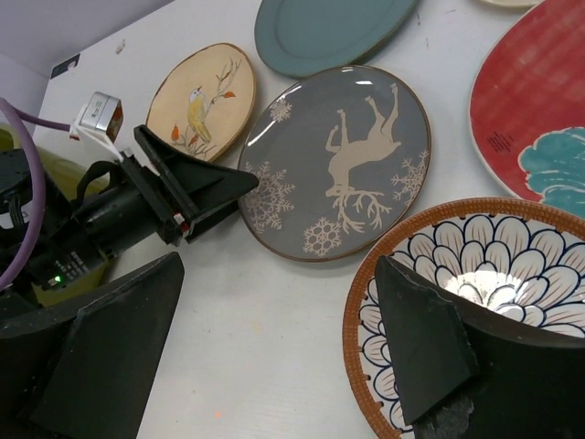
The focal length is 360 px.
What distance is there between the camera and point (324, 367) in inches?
12.83

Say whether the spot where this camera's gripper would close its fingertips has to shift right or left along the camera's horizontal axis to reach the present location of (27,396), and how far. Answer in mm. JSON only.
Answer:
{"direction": "left", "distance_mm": 42}

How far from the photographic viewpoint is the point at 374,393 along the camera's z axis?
0.275 meters

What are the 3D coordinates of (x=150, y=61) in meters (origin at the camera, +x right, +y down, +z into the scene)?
(-0.251, -0.287, 0.626)

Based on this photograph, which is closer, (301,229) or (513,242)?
(513,242)

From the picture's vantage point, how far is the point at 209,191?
0.339 metres

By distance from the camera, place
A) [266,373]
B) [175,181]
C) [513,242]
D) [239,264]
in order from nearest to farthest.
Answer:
[513,242]
[175,181]
[266,373]
[239,264]

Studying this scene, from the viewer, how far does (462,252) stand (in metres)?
0.285

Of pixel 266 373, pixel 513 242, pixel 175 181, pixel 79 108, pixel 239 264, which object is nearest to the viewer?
pixel 513 242

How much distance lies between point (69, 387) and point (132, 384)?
1.26 inches

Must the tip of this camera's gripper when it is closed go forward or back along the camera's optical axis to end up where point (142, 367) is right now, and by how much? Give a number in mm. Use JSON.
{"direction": "back", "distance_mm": 38}

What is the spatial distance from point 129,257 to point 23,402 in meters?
0.478

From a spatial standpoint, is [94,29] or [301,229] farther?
[94,29]

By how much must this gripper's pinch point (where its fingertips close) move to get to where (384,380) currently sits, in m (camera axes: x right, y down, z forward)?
(0.078, 0.106, 0.131)

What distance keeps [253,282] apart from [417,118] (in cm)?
23.3

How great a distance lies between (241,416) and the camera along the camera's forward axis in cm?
35.3

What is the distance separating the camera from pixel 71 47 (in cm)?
77.5

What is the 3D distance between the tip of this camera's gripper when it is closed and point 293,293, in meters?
0.220

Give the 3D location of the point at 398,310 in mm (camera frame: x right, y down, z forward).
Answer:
(35, 28, 118)

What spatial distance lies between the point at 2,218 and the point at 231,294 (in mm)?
219

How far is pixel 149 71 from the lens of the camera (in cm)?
61.6

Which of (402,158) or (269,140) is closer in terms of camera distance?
(402,158)

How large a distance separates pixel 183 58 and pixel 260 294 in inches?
16.51

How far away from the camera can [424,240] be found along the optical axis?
29.1 centimetres

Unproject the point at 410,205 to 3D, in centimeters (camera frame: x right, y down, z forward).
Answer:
(10.1, -1.7, 30.6)

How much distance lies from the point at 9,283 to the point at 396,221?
307 millimetres

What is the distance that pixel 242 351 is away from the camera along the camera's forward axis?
0.373m
